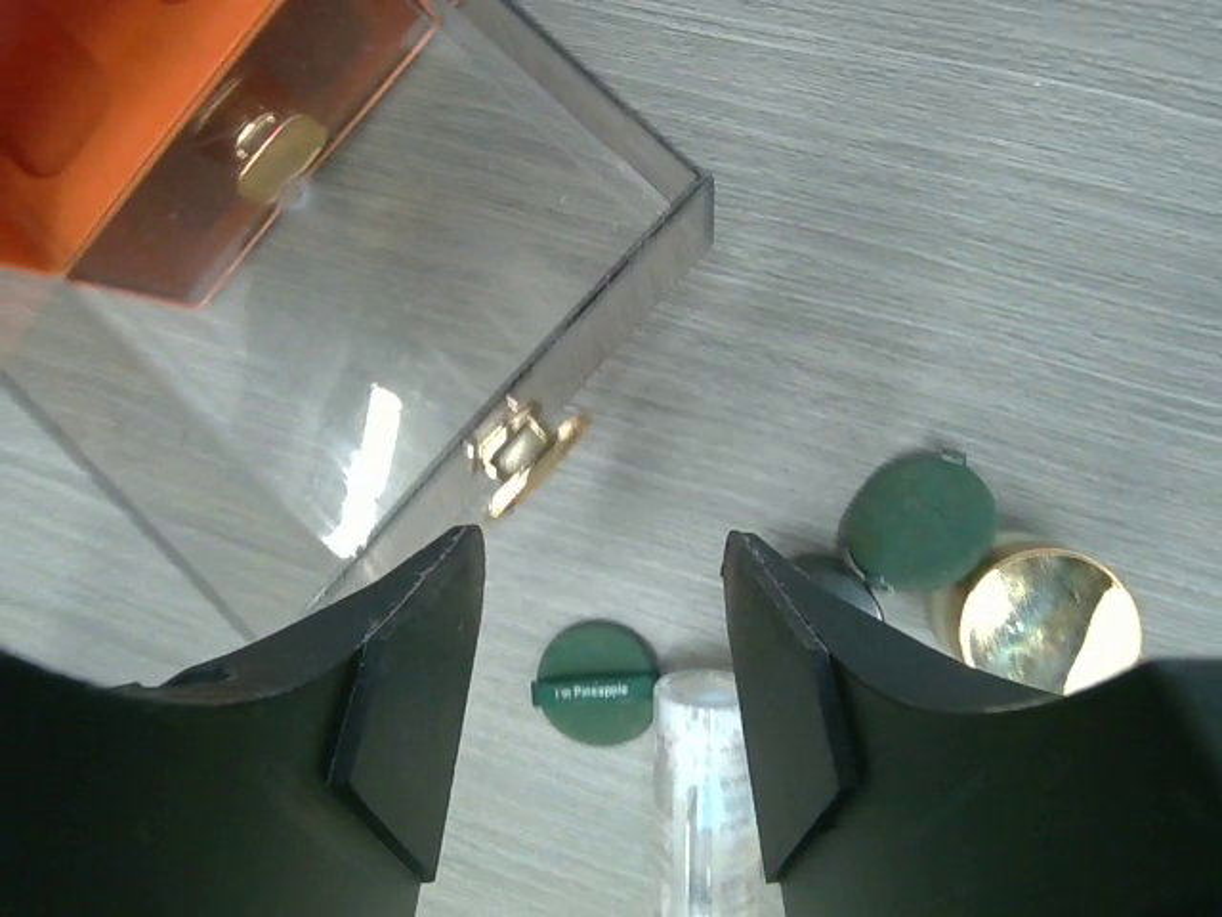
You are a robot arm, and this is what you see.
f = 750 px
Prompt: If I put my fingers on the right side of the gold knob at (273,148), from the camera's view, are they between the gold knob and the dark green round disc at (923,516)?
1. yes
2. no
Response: 1. yes

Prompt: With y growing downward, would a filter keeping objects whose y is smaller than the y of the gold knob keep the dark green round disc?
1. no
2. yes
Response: 1. no

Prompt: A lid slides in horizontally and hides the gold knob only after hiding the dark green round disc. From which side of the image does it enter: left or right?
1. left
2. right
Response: 2. right

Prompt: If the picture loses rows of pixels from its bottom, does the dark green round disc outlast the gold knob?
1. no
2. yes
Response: 1. no

